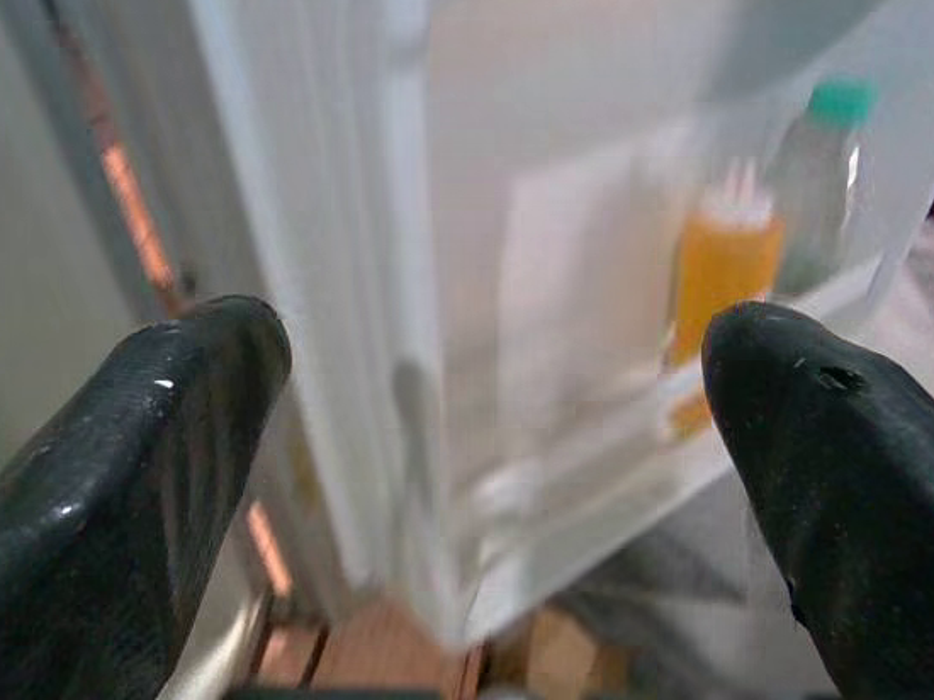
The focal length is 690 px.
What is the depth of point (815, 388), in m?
0.07
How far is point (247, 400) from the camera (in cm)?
8.9
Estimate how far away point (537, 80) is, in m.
0.29
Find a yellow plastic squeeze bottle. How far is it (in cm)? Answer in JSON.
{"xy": [732, 237], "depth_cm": 36.0}
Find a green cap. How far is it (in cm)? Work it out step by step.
Position in the image: (841, 104)
Edges: (838, 128), (842, 80)
Apparent size = sqrt((842 - 838)**2 + (128 - 80)**2) = 48 px
True size ~ 2.5 cm
Distance from the camera = focal length * true size / apparent size = 690 * 2.5 / 48 = 35.9 cm
